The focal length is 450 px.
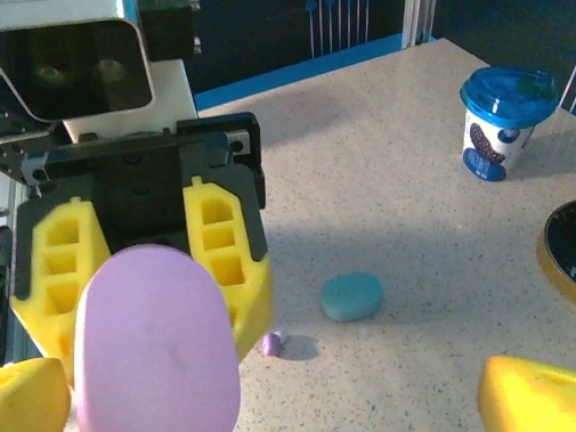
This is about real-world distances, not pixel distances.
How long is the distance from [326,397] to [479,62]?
618 millimetres

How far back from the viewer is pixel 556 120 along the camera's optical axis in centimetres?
62.1

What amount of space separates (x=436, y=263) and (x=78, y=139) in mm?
386

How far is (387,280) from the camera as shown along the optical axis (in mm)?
461

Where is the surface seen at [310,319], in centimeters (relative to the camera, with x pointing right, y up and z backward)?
(2.2, -10.1, -43.7)

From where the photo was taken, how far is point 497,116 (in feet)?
1.561

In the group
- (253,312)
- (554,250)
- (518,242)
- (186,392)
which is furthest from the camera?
(518,242)

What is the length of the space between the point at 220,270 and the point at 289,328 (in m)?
0.300

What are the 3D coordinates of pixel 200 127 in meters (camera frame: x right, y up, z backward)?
(-0.038, 0.038, -0.189)

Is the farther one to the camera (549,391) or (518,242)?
(518,242)

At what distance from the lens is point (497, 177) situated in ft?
1.774

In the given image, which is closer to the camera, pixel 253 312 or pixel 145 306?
pixel 145 306

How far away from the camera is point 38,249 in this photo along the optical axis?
142 mm

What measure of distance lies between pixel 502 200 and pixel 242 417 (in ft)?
1.229

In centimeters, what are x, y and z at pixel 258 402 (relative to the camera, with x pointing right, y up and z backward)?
(-2.6, -16.1, -38.3)

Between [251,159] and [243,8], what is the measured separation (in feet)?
1.971

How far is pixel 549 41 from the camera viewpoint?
0.628 meters

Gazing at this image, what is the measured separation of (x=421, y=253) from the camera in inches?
18.98

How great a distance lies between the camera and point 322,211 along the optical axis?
0.539 meters

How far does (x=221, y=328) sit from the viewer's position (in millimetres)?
115

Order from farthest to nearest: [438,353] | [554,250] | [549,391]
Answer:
1. [554,250]
2. [438,353]
3. [549,391]

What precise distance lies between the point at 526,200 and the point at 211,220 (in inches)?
18.53

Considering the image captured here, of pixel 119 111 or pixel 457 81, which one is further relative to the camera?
pixel 457 81
